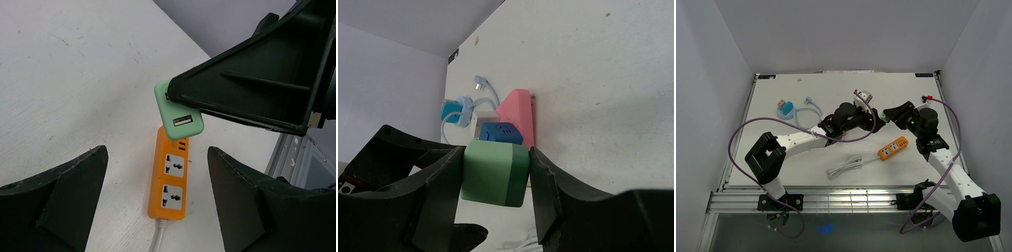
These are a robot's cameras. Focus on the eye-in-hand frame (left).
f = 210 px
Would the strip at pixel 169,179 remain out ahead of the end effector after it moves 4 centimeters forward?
yes
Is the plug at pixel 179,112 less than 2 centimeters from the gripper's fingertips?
no
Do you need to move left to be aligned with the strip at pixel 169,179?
no
